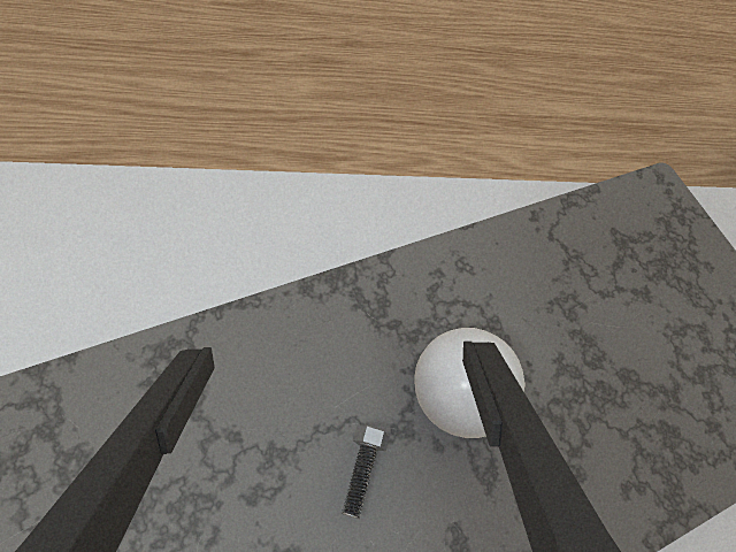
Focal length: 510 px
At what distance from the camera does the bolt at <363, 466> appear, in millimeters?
Approx. 308 mm
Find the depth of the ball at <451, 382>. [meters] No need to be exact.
Approx. 0.29 m
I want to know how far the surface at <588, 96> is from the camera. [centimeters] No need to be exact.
Approx. 143 cm
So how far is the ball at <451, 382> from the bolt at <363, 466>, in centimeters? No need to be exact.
Approx. 8 cm
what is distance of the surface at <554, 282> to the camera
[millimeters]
Approx. 398 mm
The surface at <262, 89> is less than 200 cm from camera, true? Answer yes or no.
Yes
